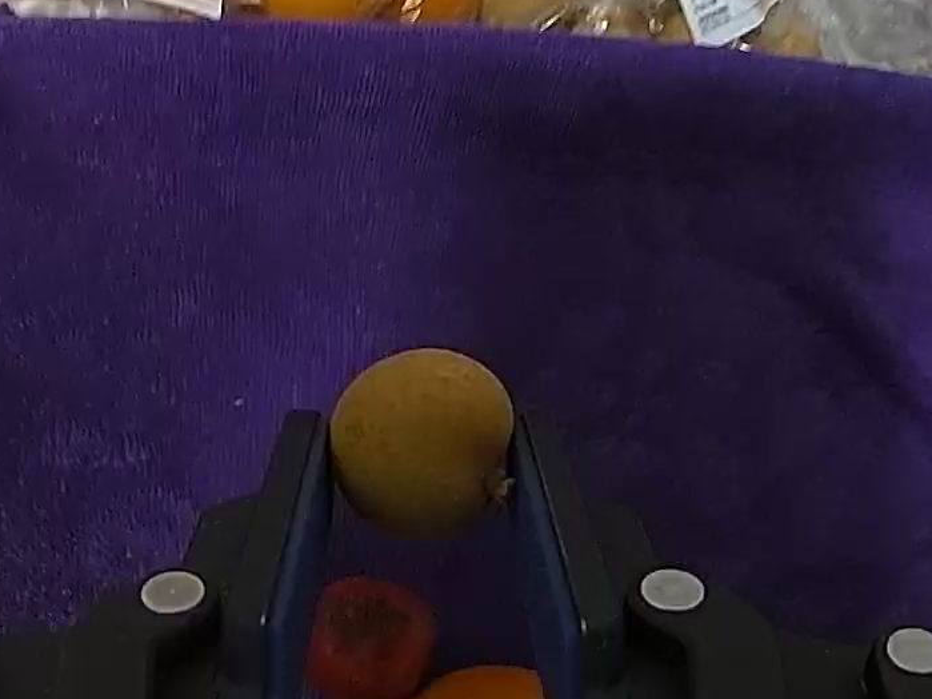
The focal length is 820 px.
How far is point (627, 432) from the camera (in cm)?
16.7
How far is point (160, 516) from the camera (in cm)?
13.7
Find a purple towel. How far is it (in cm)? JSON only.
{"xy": [775, 292], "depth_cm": 19.2}
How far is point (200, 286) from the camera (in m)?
0.161
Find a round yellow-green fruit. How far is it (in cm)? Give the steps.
Position in the image: (419, 431)
Opposite edges: (403, 536), (434, 349)
Size in pixels = √((434 - 403)² + (536 - 349)²) = 190 px
Physical size ≈ 2.7 cm
Depth = focal length · physical size / size in pixels = 820 · 2.7 / 190 = 11.7 cm
